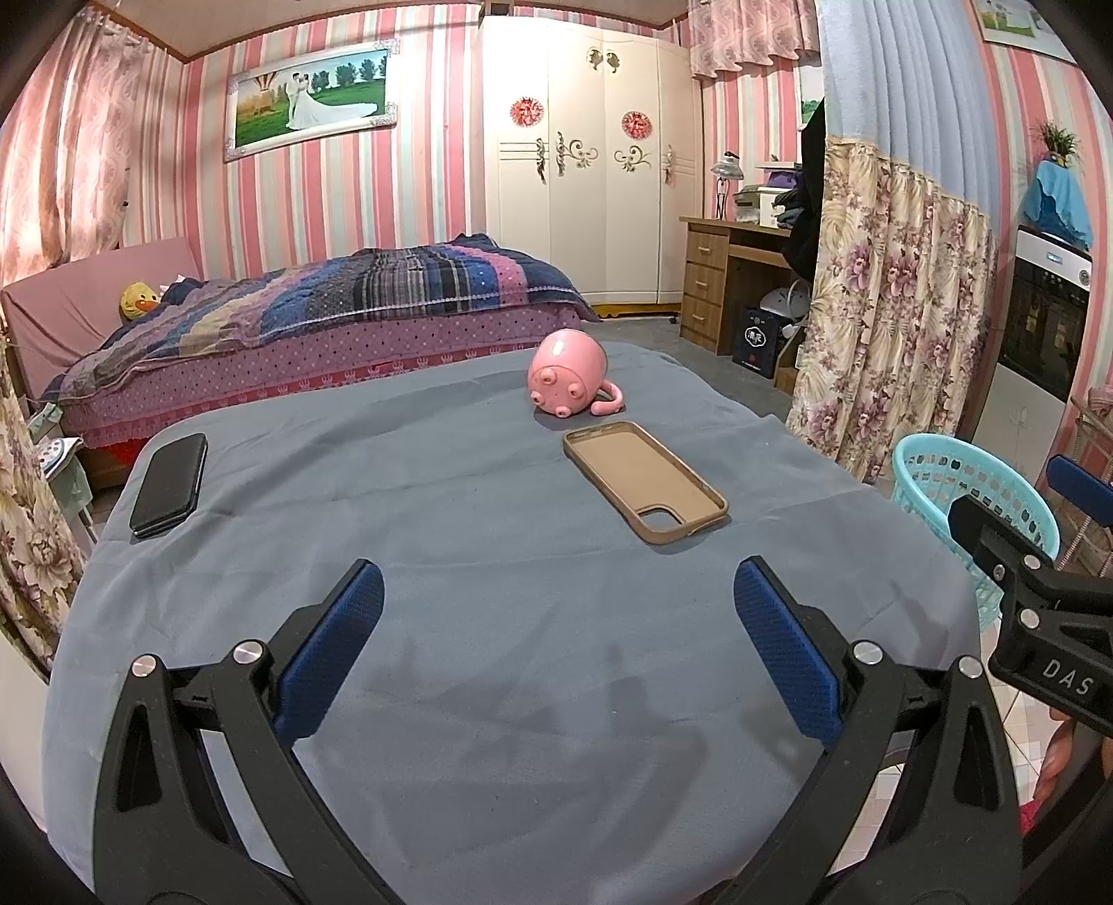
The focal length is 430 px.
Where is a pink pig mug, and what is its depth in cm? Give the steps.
Pixel: (565, 378)
Edge pixels: (571, 329), (576, 413)
Span in the image = sqrt((576 - 571)^2 + (413 - 329)^2) = 84 px
Real span: about 8.9 cm
Depth = focal length * real span / span in the image = 430 * 8.9 / 84 = 45.6 cm
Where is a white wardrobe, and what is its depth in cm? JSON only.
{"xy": [593, 186], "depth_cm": 242.7}
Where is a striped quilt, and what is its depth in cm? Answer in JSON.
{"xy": [465, 274], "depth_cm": 123.8}
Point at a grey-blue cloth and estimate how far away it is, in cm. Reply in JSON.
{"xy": [558, 718], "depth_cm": 17.3}
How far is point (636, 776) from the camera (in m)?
0.145
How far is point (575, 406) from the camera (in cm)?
43.3
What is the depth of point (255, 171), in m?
2.061
